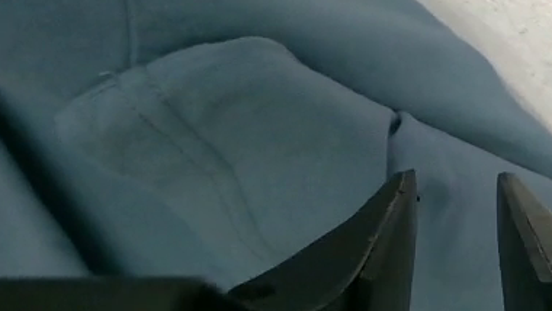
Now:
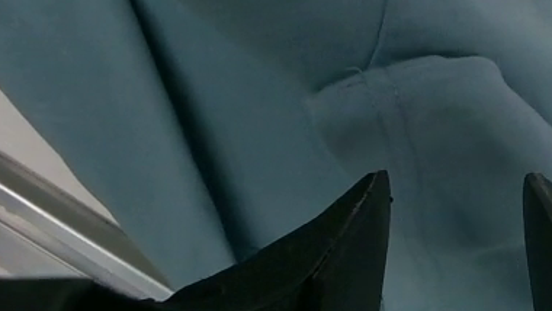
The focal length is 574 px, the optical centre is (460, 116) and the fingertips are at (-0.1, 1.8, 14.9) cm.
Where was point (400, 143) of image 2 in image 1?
[188, 143]
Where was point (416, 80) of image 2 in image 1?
[177, 73]
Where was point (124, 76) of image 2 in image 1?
out of view
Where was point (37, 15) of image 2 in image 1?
out of view
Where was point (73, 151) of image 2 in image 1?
out of view
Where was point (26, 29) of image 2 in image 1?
out of view
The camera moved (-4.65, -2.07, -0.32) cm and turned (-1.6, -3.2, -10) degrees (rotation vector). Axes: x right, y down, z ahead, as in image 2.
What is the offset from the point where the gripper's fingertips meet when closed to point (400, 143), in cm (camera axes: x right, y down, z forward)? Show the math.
In image 1: (188, 143)
Lens distortion: small
Corrected for the turn = (188, 143) rotated by (1.6, 3.2, 10) degrees = (227, 83)
Shift in x = 227 - 400 = -173 px
Pixels from centre = 227 - 460 = -233 px
Depth = (focal length * move right - pixels from centre * move ahead) / shift = (574 * (-4.65) - (-233) * (-0.32)) / (-173) = (-2669.1 - 74.56) / (-173) = -2743.66 / (-173) = 15.9 cm
Right of the camera = (x - centre x) * depth / focal length = (400 - 460) * 15.9 / 574 = -1.7 cm
Down from the camera = (y - centre y) * depth / focal length = (143 - 116) * 15.9 / 574 = 0.7 cm
From the fingertips = (right, down, depth) - fingertips = (-1.7, 0.7, 15.9) - (-0.1, 1.8, 14.9) = (-1.6, -1.1, 1.0) cm
Would the fingertips close on that exact spot? maybe
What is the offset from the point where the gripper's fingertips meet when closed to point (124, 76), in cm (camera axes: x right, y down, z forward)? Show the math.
In image 1: out of view, so can't triangulate
Depth by eye ~ 23.1 cm
Right of the camera ~ -13.7 cm
Down from the camera ~ -1.6 cm
From the fingertips = (right, down, depth) - fingertips = (-13.7, -1.6, 23.1) - (-0.1, 1.8, 14.9) = (-13.6, -3.4, 8.2) cm
Would the fingertips close on that exact spot? no
